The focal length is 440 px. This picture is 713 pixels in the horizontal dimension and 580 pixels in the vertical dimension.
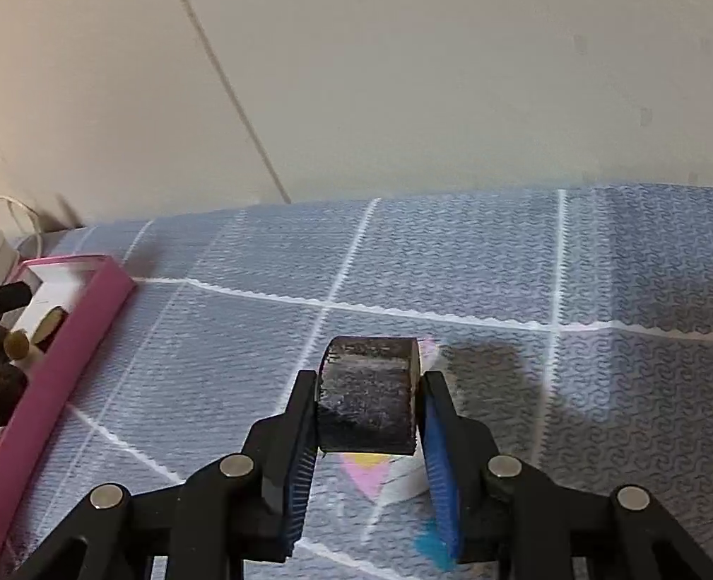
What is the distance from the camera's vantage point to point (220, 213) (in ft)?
1.029

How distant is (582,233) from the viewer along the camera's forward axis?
0.189 metres

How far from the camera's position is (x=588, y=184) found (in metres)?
0.207

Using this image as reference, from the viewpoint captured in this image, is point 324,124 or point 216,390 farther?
point 324,124

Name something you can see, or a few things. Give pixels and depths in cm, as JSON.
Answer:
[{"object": "dark cylinder", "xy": [368, 402], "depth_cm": 11.3}]

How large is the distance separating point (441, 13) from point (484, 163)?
0.286ft

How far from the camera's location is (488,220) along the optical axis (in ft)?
0.706

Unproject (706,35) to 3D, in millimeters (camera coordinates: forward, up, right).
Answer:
(121, 111, 156)

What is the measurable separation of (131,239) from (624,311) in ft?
1.196

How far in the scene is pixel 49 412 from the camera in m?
0.218

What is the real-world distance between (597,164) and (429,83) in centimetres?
9.8

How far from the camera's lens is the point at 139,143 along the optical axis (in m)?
0.300

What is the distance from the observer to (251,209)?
0.989ft

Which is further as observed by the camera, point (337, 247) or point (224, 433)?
point (337, 247)

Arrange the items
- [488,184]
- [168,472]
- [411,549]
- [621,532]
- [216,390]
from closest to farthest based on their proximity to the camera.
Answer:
[621,532]
[411,549]
[168,472]
[216,390]
[488,184]

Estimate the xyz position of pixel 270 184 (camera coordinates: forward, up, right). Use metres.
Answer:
(0.294, 0.073, -0.061)

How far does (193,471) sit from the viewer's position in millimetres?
176

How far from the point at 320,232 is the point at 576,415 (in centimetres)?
17.3
